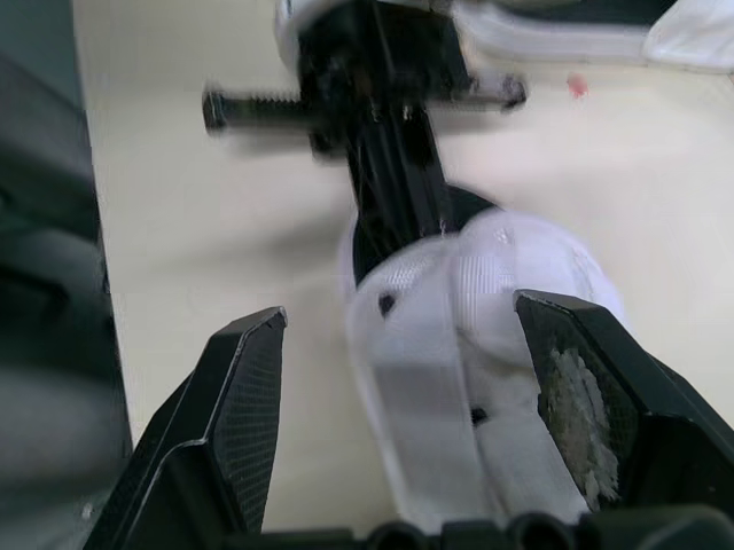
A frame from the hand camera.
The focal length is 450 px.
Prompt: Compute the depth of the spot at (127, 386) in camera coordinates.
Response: About 15.6 centimetres.

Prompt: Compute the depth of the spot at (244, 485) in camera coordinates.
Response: About 7.0 centimetres.

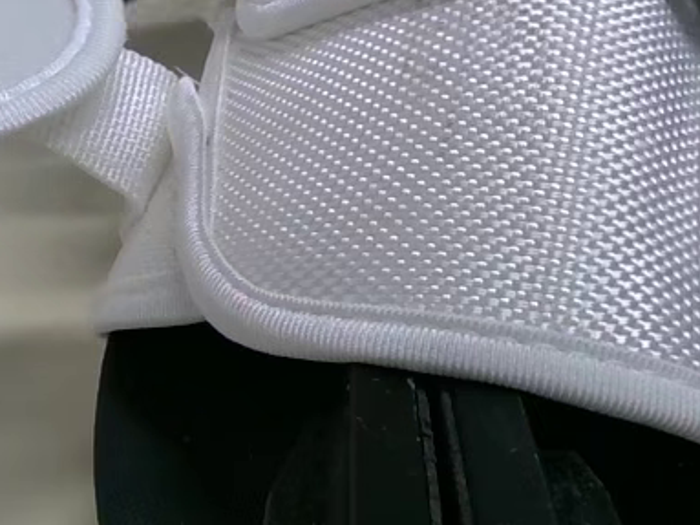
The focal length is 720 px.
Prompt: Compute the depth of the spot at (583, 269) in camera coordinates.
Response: About 7.7 centimetres.

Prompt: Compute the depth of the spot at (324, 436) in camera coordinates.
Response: About 6.9 centimetres.

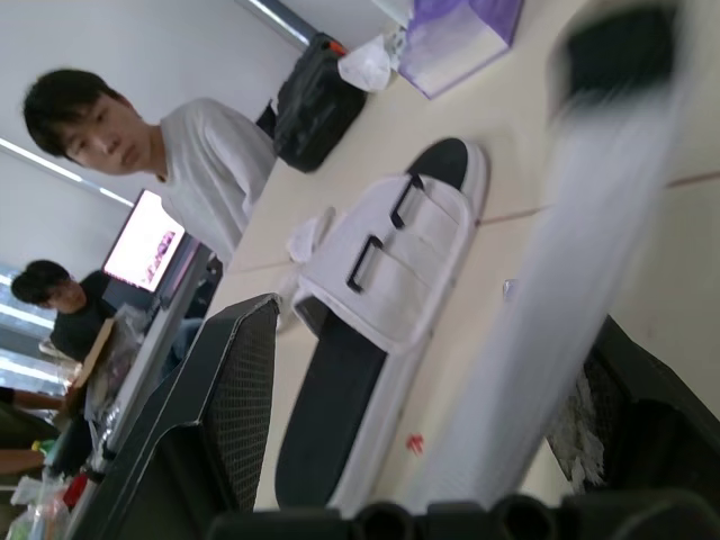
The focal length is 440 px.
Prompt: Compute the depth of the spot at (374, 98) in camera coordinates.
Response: About 54.7 centimetres.

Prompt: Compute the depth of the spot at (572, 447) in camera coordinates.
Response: About 7.9 centimetres.

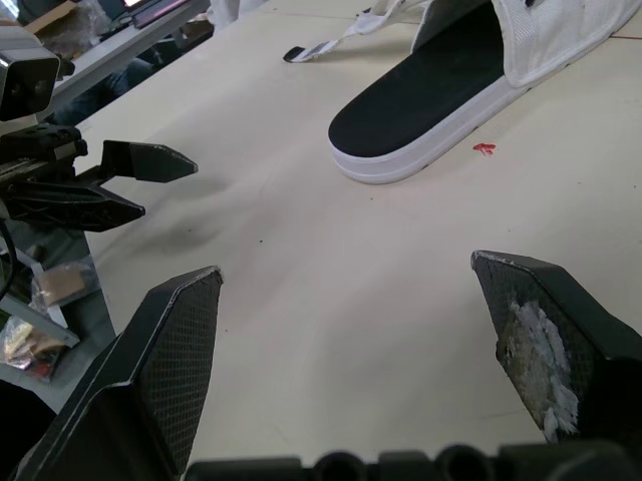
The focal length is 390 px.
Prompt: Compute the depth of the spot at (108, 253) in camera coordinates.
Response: About 32.6 centimetres.

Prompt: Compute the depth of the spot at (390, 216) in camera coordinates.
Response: About 22.7 centimetres.

